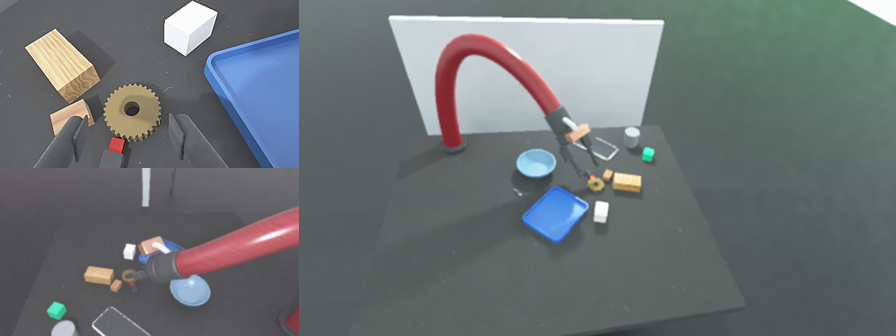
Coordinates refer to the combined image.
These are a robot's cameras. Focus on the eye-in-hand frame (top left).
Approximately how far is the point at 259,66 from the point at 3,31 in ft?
1.189

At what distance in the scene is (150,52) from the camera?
0.733ft

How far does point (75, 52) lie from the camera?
19.0cm

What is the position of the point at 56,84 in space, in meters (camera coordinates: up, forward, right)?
(-0.001, 0.168, -0.091)

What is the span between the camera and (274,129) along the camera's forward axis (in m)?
0.169

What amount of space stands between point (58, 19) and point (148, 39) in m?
0.155

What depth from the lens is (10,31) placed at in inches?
10.29

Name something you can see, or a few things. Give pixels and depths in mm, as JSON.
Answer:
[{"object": "tray", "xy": [284, 103], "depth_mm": 181}, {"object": "block", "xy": [70, 112], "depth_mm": 168}, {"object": "USB stick", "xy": [110, 167], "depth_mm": 149}, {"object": "gear", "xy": [136, 122], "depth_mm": 165}]

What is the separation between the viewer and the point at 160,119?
17.7cm

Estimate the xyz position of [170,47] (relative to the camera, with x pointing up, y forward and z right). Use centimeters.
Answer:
(4.6, 22.7, 2.6)

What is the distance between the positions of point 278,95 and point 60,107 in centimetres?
21.6

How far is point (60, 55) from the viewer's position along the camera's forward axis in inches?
7.39

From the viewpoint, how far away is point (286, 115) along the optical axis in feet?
0.573

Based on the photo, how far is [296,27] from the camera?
0.766ft
